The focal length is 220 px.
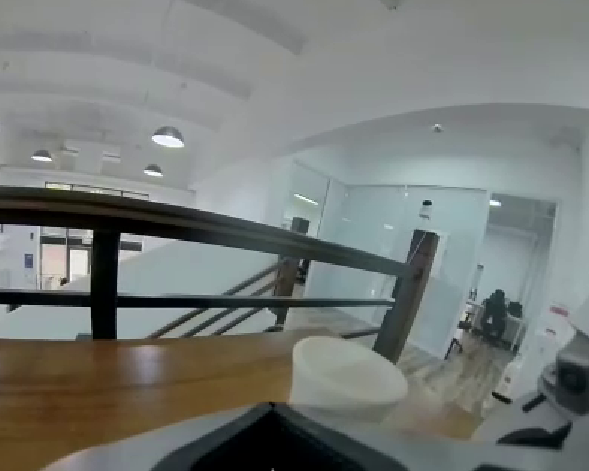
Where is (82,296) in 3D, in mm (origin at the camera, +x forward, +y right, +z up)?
(367, -474, -112)

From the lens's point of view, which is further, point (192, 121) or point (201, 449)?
point (192, 121)

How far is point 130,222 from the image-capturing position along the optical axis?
419mm

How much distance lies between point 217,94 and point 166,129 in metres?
1.163

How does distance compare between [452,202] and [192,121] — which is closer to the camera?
[452,202]

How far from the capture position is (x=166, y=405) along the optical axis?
22.7cm

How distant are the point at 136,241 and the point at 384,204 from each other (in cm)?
463.1

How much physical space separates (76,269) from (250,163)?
188.29 inches

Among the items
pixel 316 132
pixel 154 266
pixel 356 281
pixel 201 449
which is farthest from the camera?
pixel 356 281

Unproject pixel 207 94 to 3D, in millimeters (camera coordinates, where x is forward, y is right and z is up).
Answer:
(3752, -1470, 2602)

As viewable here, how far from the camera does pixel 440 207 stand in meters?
3.261

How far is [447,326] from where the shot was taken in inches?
110.26

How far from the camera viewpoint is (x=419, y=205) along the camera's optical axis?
3.512 meters

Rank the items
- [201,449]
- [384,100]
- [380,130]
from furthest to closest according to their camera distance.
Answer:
[380,130] → [384,100] → [201,449]

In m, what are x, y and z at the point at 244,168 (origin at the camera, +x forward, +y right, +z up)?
(4.084, -0.878, 1.239)

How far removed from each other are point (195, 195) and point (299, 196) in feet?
11.007

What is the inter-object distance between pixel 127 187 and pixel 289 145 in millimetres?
4675

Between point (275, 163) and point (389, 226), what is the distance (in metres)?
2.117

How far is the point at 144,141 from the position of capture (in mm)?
4778

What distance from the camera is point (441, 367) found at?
7.950 feet

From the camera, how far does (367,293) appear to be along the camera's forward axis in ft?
12.068

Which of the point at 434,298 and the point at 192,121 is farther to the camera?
the point at 192,121

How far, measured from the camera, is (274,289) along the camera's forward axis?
8.359 ft
